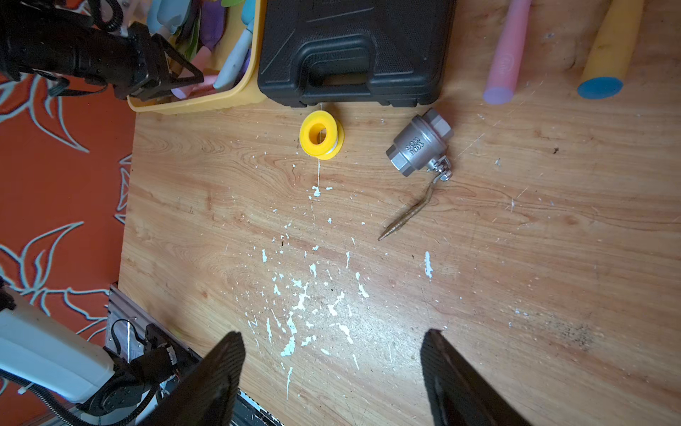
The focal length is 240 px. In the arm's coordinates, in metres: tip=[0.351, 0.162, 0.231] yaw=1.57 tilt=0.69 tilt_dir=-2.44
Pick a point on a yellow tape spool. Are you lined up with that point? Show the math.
Yellow tape spool: at (320, 121)
Spot straight below the gripper: (419, 261)
Gap right in the picture ≈ -0.121 m
Gap up in the picture ≈ 0.169 m
Picture right, in the arm's axes = (cos(yaw), sin(yaw)) = (cos(1.57), sin(1.57)) = (0.001, 1.000)
Picture up, in the arm's axes = (-sin(yaw), cos(yaw)) = (-1.000, 0.001)
Move = gap right * picture right + gap up * picture up = -0.121 * (0.001, 1.000) + 0.169 * (-1.000, 0.001) = (-0.169, -0.121) m
Target = tip + move = (0.351, 0.162) + (-0.169, -0.121) = (0.182, 0.041) m
Length of the move = sqrt((-0.169)^2 + (-0.121)^2) = 0.208 m
Lined up (within 0.02 m)? 0.208 >= 0.02, so no
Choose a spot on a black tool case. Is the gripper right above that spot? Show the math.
Black tool case: at (346, 50)
Spot straight below the gripper: (419, 261)
Gap right in the picture ≈ -0.067 m
Gap up in the picture ≈ 0.224 m
Picture right, in the arm's axes = (cos(yaw), sin(yaw)) = (cos(1.57), sin(1.57)) = (0.001, 1.000)
Picture up, in the arm's axes = (-sin(yaw), cos(yaw)) = (-1.000, 0.001)
Move = gap right * picture right + gap up * picture up = -0.067 * (0.001, 1.000) + 0.224 * (-1.000, 0.001) = (-0.224, -0.067) m
Target = tip + move = (0.351, 0.162) + (-0.224, -0.067) = (0.127, 0.095) m
Length of the move = sqrt((-0.224)^2 + (-0.067)^2) = 0.234 m
Lined up (within 0.02 m)? 0.234 >= 0.02, so no
